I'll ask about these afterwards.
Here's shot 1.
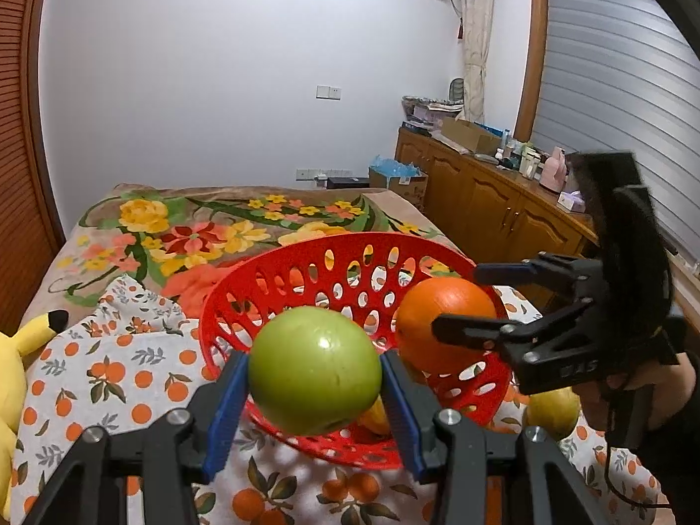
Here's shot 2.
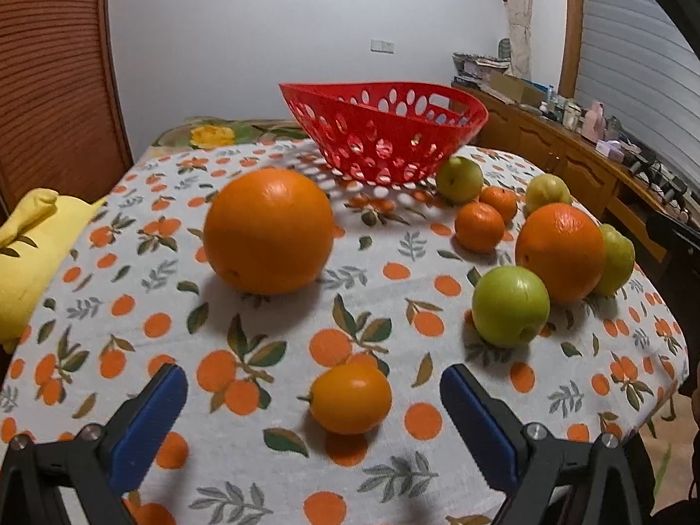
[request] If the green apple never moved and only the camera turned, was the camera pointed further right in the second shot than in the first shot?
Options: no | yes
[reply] no
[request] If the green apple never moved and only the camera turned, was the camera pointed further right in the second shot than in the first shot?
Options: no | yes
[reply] no
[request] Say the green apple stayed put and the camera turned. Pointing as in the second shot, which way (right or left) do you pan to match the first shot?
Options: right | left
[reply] right
